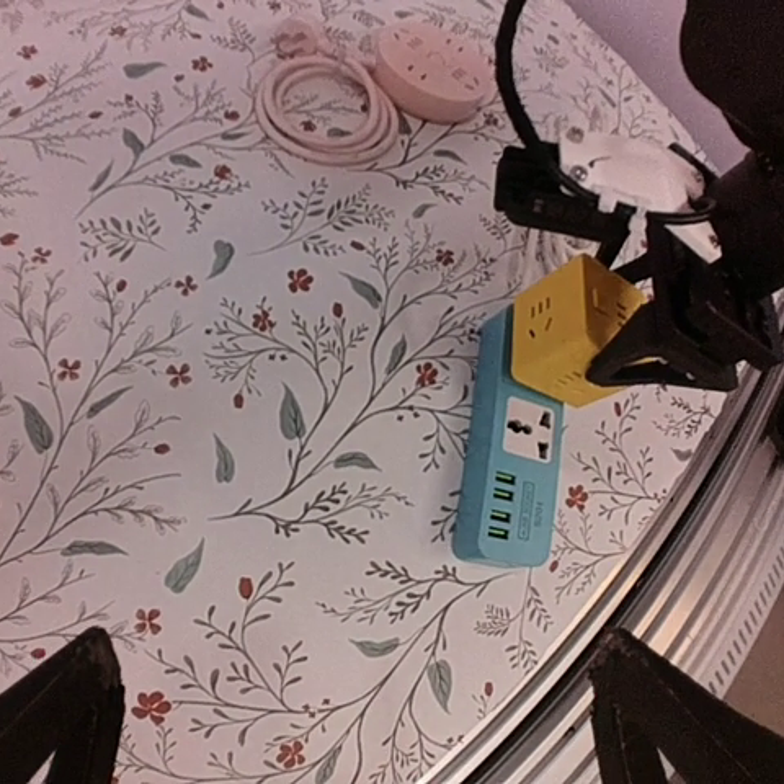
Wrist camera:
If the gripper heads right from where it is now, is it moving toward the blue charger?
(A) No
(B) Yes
B
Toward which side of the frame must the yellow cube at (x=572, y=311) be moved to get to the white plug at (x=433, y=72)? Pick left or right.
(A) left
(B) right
A
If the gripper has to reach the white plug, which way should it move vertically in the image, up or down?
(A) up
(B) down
A
